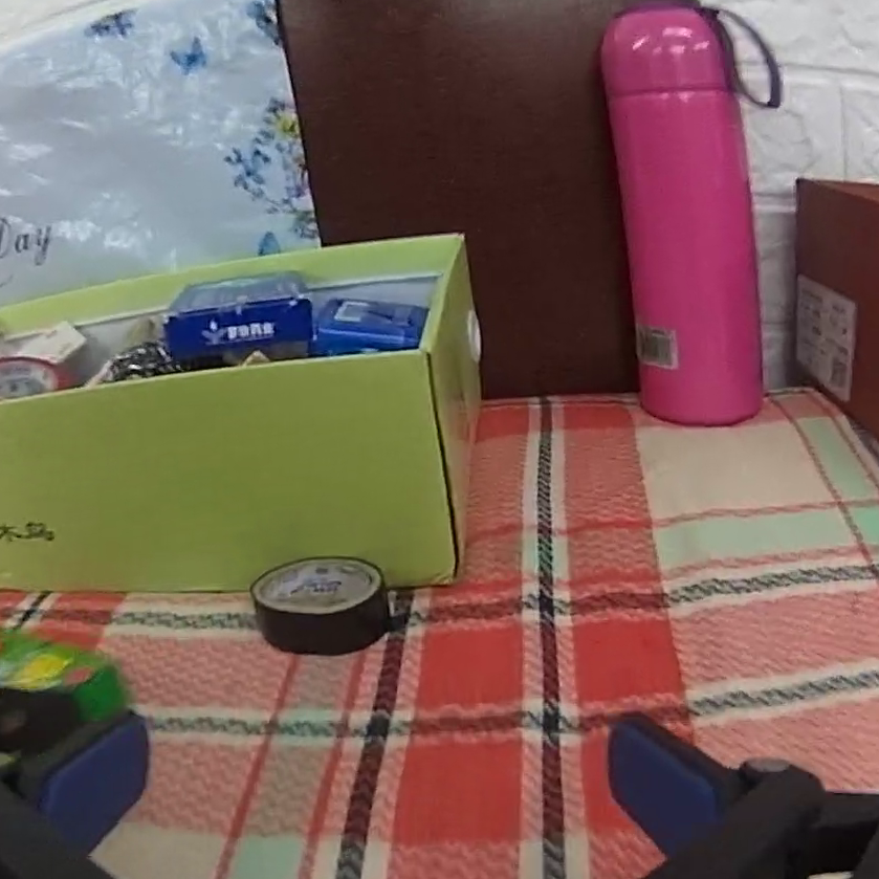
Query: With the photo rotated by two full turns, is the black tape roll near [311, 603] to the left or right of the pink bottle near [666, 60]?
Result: Left.
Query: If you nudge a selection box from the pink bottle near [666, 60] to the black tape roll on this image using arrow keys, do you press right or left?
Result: Left.
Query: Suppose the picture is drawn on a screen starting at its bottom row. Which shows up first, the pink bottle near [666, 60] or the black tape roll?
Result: The black tape roll.
